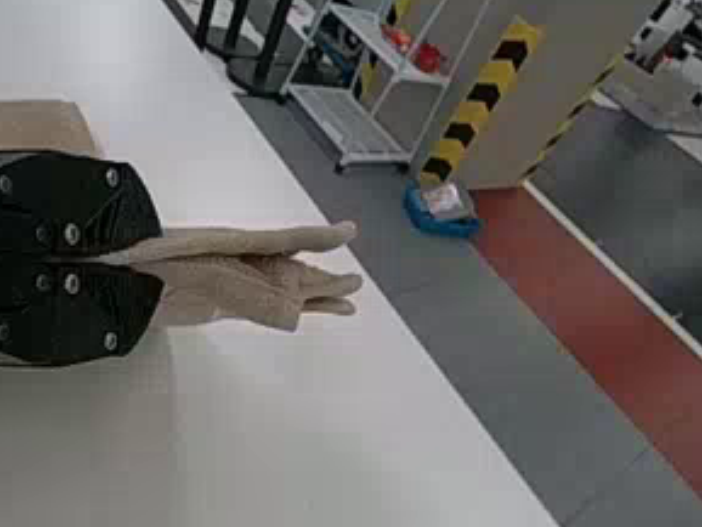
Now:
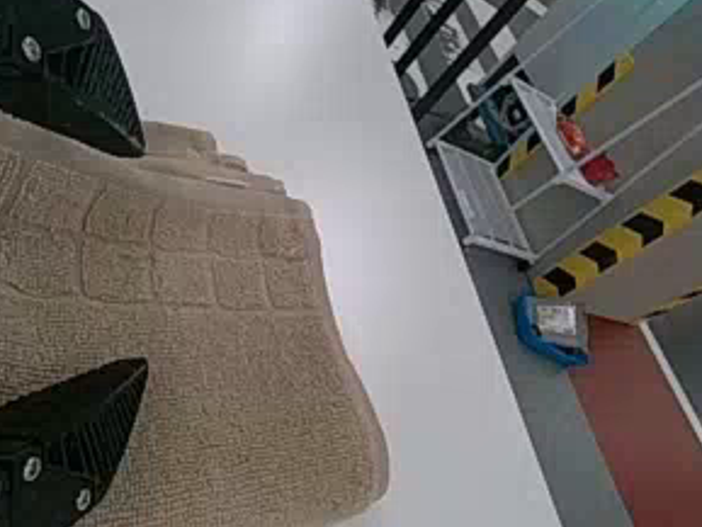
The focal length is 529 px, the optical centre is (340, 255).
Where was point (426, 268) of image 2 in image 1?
[206, 116]
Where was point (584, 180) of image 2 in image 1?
[419, 72]
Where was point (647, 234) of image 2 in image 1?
[488, 99]
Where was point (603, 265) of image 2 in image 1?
[465, 140]
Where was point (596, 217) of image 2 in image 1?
[444, 101]
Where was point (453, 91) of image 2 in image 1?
[286, 34]
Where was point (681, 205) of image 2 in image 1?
[504, 64]
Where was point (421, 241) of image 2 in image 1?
[200, 102]
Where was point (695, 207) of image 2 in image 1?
[516, 62]
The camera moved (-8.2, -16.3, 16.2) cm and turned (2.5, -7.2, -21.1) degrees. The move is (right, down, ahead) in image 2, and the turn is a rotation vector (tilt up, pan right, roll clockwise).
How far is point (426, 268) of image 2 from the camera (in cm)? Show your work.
Match in image 1: (206, 116)
Lens distortion: small
Without the rotation = (206, 116) rotated by (-2.5, 7.2, 21.1) degrees = (327, 116)
Disparity in y = 116 - 268 = -152 px
Pixels from centre = 116 - 255 = -139 px
Depth = (focal length · move down - pixels from centre · move ahead) / disparity = (529 · (-16.3) - (-139) · 16.2) / (-152) = (-8622.7 - (-2251.8)) / (-152) = -6370.9 / (-152) = 41.9 cm
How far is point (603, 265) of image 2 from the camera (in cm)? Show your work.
Match in image 1: (465, 140)
Lens distortion: small
Without the rotation = (465, 140) rotated by (-2.5, 7.2, 21.1) degrees = (566, 226)
Disparity in y = 226 - 265 = -39 px
Pixels from centre = 226 - 255 = -29 px
Depth = (focal length · move down - pixels from centre · move ahead) / disparity = (529 · (-16.3) - (-29) · 16.2) / (-39) = (-8622.7 - (-469.8)) / (-39) = -8152.9 / (-39) = 209.0 cm
